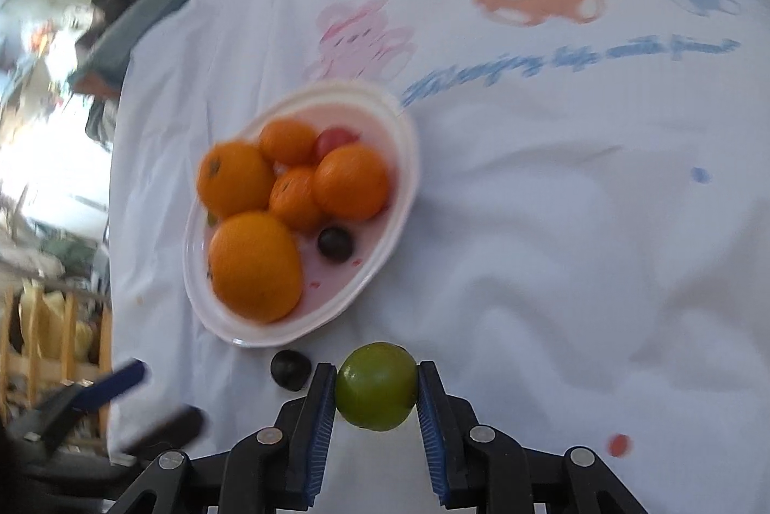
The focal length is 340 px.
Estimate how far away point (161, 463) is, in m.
0.062
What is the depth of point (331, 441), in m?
0.172
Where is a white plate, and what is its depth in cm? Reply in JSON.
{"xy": [363, 108], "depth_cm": 20.6}
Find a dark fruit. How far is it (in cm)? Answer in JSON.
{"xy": [291, 368], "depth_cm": 18.4}
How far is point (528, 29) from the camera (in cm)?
16.2
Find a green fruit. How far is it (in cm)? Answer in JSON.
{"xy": [376, 388], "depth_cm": 11.0}
